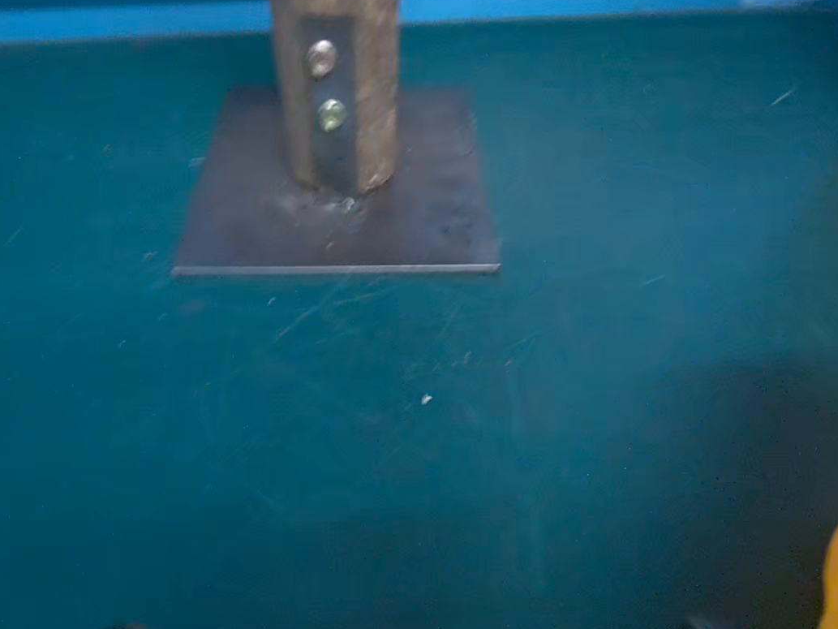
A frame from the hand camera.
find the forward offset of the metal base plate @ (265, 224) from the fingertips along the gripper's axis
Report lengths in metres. approx. 0.170 m
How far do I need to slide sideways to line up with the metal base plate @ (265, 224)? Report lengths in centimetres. left 6.8 cm
